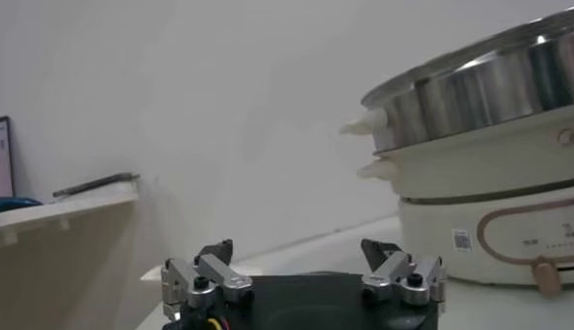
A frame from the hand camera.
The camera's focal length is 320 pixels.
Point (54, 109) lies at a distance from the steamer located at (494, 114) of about 85.2 cm.
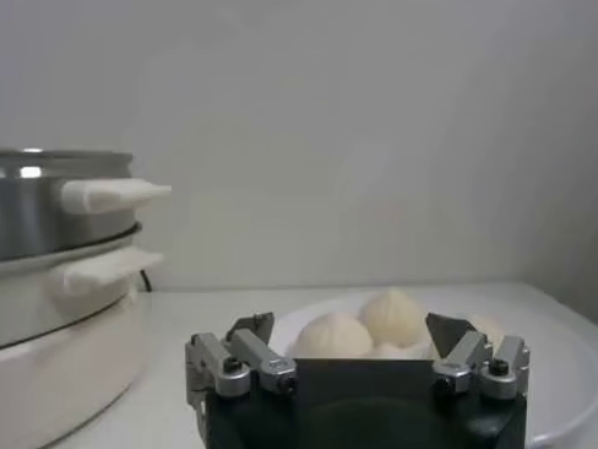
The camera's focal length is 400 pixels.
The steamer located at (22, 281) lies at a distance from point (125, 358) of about 12.8 cm.
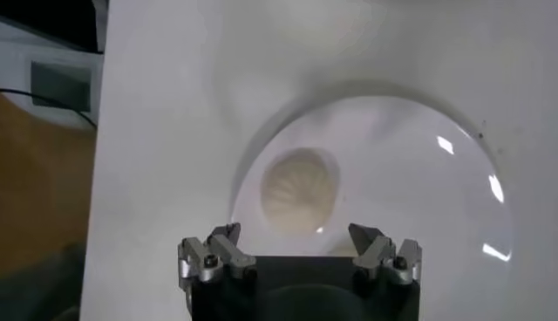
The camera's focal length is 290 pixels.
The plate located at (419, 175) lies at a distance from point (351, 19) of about 19.8 cm.
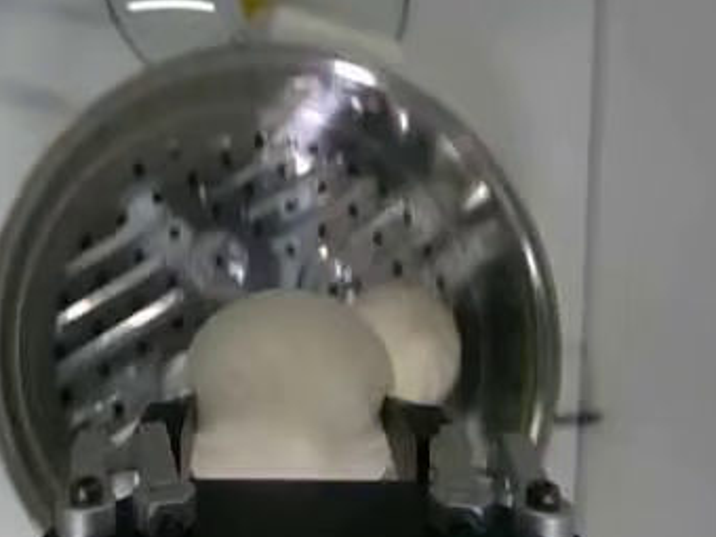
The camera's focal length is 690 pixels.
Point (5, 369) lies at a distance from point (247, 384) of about 16.0 cm.
